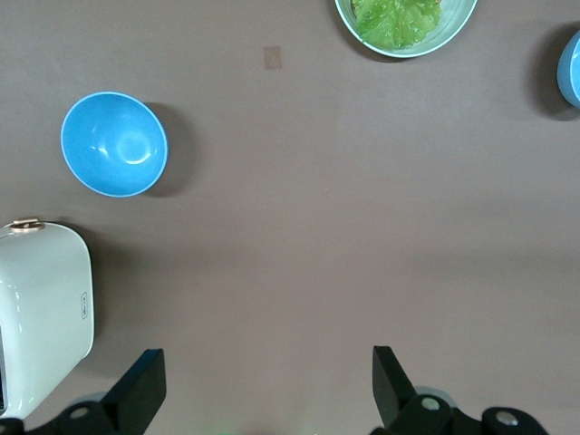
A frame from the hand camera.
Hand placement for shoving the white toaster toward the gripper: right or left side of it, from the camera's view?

Left

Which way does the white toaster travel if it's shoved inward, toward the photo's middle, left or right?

Right

